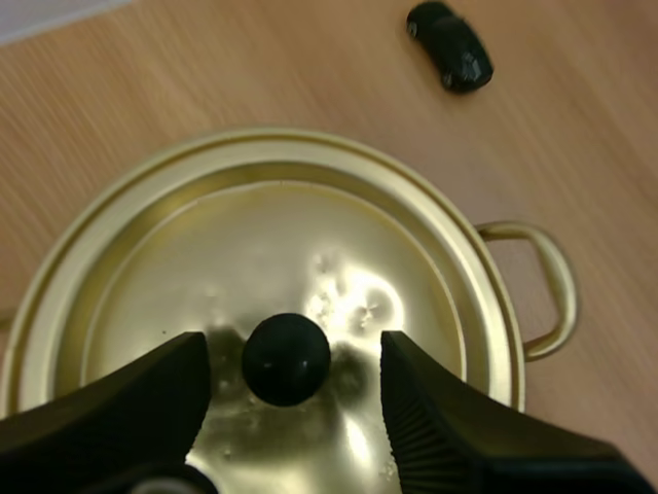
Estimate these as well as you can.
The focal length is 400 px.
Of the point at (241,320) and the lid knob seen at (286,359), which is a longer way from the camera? The point at (241,320).
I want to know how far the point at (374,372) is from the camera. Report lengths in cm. ~14.1 centimeters.
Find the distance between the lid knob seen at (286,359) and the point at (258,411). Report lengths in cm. ~3.3 centimeters.
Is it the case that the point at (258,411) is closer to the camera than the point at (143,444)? No.
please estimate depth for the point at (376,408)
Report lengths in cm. ~13.8 centimeters.
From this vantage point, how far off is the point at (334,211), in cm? ~15.7 centimeters.
